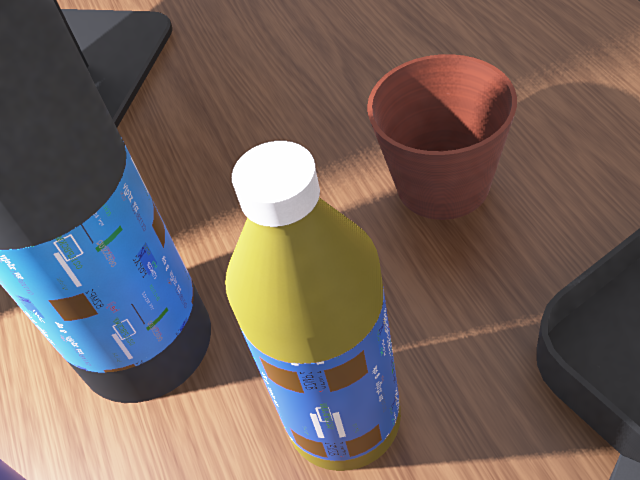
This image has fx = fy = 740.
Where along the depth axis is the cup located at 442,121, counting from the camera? 51.6 centimetres.
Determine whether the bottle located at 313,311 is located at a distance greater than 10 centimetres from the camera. Yep.
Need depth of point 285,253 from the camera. 27.5 centimetres.
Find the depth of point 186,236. 52.4 centimetres.
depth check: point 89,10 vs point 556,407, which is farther Point 89,10.
